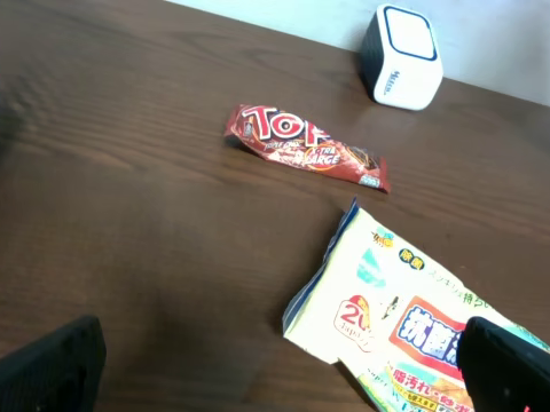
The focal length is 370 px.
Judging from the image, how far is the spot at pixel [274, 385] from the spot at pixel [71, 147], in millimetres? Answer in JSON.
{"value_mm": 232}
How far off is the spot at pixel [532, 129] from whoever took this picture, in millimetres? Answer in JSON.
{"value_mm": 594}
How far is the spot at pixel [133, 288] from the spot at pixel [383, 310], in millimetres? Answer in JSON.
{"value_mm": 155}
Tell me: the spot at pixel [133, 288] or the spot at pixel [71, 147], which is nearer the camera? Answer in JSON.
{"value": "spot at pixel [133, 288]"}
